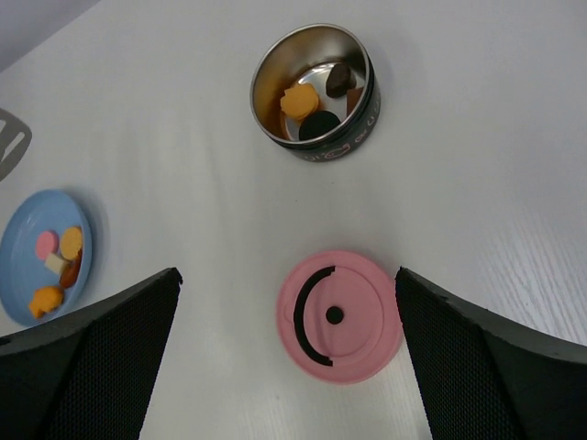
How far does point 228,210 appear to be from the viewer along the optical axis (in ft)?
1.374

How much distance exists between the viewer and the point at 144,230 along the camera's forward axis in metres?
0.468

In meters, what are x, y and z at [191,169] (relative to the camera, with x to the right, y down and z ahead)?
(-0.129, -0.068, 0.452)

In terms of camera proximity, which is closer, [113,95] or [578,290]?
[578,290]

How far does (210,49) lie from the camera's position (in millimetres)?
472

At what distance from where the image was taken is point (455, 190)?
0.322 meters

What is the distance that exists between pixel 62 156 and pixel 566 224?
66.0 cm

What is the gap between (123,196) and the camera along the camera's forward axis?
49.5 centimetres

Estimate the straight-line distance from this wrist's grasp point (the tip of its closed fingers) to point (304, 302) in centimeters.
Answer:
18.4

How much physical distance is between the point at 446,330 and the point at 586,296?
251mm

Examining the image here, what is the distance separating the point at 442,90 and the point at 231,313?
1.033 feet

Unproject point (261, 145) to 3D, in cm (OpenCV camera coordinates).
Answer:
(-3.6, -9.0, 41.4)

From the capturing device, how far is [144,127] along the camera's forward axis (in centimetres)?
50.0

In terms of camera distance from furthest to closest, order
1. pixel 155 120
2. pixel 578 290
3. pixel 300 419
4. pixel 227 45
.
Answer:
pixel 155 120, pixel 227 45, pixel 300 419, pixel 578 290

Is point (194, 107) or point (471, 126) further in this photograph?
point (194, 107)

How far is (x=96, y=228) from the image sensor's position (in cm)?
50.7

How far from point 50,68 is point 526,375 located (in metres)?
0.793

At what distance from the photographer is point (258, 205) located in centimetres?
40.4

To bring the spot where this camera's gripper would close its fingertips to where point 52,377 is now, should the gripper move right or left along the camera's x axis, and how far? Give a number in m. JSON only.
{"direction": "left", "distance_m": 0.044}

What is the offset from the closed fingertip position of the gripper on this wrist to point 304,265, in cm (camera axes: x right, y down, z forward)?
(1.4, 2.2, 20.7)

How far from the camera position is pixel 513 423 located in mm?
71

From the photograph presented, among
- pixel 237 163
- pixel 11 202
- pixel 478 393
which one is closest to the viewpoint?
pixel 478 393

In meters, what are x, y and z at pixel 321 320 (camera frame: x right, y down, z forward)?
(0.027, 0.092, 0.339)

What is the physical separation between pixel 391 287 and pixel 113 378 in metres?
0.259

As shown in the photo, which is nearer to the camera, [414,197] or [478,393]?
[478,393]

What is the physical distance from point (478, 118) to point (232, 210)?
268mm

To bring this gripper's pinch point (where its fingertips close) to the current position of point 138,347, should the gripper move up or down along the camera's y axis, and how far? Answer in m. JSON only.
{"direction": "down", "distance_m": 0.019}
